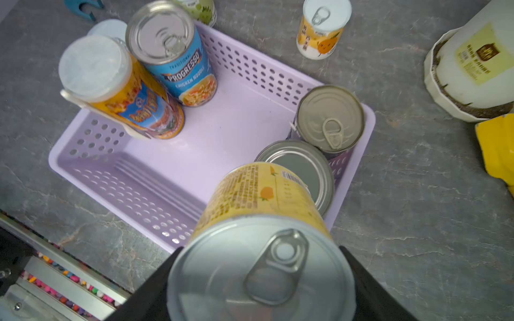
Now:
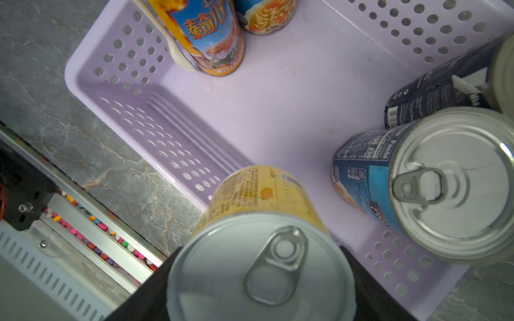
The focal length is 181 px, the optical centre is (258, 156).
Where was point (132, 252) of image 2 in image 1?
[101, 297]
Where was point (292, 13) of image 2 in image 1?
[214, 91]
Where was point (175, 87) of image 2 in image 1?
[135, 151]
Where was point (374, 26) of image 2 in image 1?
[267, 92]
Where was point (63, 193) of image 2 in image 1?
[40, 255]
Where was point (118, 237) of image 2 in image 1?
[88, 285]
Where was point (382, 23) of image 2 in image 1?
[270, 90]
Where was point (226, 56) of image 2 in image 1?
[166, 126]
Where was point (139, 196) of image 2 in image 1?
[107, 243]
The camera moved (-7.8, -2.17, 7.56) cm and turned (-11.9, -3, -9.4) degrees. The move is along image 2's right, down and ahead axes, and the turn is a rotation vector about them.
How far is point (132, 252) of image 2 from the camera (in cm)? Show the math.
In image 1: (101, 297)
Lens distortion: small, but non-square pixels can throw off triangulation
Estimated depth ≈ 24.1 cm
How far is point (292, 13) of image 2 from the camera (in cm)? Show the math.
In image 1: (214, 91)
Lens distortion: small, but non-square pixels can throw off triangulation
Estimated depth ≈ 20.9 cm
